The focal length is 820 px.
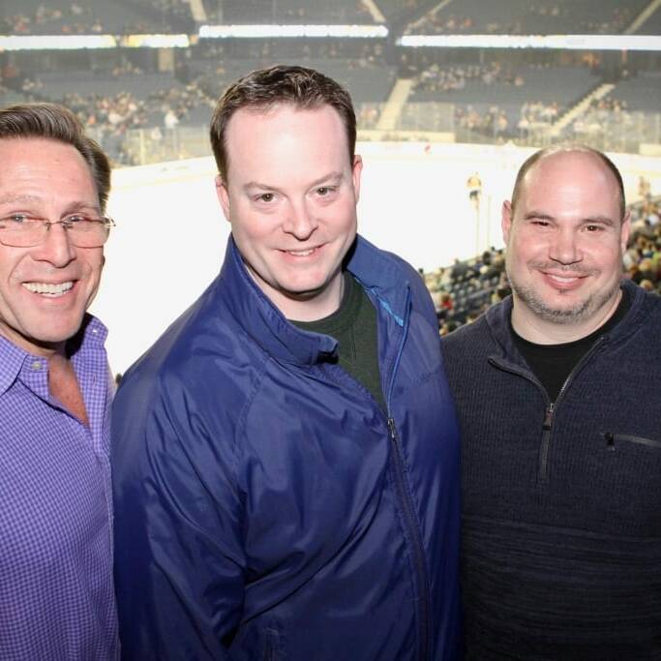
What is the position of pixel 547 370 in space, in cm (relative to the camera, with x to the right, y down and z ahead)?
(47, 9, 180)

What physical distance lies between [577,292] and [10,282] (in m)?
1.16

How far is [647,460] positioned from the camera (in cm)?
166

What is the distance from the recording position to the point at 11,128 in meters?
1.45

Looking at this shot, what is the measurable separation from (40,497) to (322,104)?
2.66 feet

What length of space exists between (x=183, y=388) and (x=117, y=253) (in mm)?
12293

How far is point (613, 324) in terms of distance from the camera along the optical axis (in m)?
1.83

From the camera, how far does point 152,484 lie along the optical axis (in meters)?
1.35

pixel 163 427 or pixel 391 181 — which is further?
pixel 391 181

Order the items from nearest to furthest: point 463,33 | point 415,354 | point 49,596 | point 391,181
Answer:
point 49,596 → point 415,354 → point 391,181 → point 463,33

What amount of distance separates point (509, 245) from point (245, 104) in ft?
2.62

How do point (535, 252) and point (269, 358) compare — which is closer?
point (269, 358)

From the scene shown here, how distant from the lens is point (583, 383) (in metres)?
1.72

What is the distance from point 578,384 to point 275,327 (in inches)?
27.5

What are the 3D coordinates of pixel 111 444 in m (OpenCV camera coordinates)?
(-0.38, 0.20, 1.42)

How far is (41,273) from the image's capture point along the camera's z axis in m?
1.43

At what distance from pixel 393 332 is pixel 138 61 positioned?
20.3 metres

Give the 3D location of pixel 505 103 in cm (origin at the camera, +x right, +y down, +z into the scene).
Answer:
(433, -563, 2038)

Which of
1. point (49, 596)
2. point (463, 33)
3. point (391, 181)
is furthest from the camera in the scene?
point (463, 33)

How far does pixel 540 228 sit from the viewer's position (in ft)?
6.17

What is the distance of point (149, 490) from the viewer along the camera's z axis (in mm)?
1347

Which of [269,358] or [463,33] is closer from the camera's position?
[269,358]

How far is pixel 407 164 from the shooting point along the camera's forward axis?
1825 centimetres
